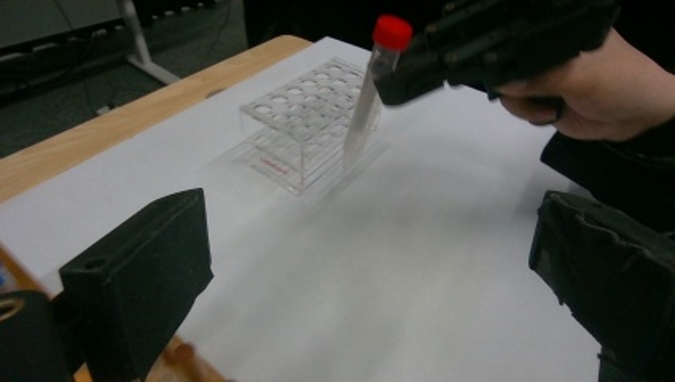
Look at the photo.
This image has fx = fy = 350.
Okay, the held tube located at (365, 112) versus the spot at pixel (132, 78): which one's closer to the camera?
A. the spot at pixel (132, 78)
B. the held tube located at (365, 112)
B.

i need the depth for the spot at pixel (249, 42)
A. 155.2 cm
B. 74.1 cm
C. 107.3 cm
A.

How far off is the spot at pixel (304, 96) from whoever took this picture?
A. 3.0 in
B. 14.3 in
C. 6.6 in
B.

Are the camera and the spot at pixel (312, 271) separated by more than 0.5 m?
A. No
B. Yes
A.

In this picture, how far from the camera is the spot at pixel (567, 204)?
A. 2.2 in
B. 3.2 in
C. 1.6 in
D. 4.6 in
B.

